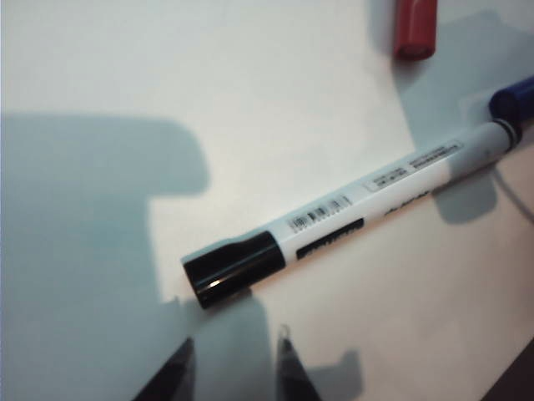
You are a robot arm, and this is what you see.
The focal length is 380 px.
how far ahead of the gripper tips is the black marker @ (343,222) along its axis
In metres, please. Round it. Just the number.
0.05

how far ahead of the gripper tips is the red cap @ (415,27) along its axis
In metres, please. Round it. Just the number.
0.09

Lateral offset direction of the red cap @ (415,27) relative to the TCP: left or right?
right

Tell me whether the black marker @ (343,222) is left or right of the end effector.
right

State the up/down offset of the red cap @ (415,27) from the gripper's pointing line in the end effector's frame. In metres, please. Round it. Just the number. Use signs: + is down.
-0.07

